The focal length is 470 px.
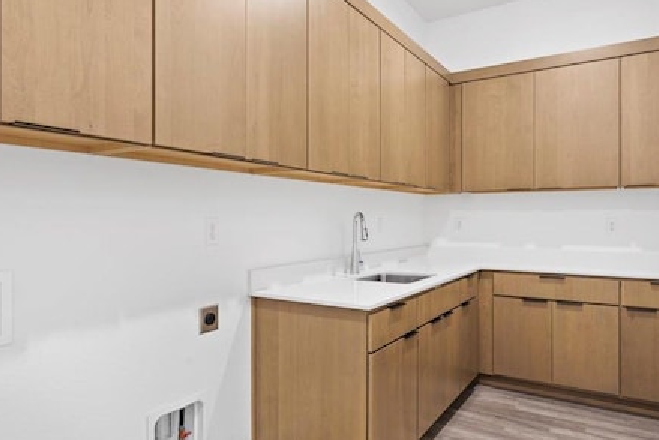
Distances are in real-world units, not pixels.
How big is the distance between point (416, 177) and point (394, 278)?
0.68 meters

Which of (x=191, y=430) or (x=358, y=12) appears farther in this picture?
(x=358, y=12)

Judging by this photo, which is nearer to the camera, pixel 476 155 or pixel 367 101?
pixel 367 101

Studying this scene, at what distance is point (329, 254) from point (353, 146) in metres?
0.75

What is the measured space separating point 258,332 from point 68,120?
137cm

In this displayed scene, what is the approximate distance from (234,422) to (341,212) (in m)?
1.39

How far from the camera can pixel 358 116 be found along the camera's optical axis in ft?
7.98

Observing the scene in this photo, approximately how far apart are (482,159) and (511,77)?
646 mm

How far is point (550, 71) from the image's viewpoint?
357 cm

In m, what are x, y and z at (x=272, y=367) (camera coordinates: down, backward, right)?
(0.68, -2.18, -0.27)

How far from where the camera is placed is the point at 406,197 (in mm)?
3945

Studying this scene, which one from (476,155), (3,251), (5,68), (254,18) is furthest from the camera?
(476,155)

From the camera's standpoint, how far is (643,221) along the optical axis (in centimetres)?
355

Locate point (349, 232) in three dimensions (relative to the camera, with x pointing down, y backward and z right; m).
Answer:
(0.08, -3.06, 0.12)

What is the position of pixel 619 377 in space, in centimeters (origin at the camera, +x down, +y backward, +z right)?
(100, -317, 182)

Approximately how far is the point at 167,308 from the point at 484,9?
3.66 meters

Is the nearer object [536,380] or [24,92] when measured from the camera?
[24,92]

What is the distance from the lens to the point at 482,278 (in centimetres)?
358

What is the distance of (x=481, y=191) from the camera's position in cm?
382

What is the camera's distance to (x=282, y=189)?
247 centimetres

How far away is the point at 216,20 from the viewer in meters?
1.57

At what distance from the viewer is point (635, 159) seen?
3.33 meters

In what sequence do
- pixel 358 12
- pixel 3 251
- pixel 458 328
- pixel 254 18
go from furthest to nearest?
pixel 458 328 → pixel 358 12 → pixel 254 18 → pixel 3 251
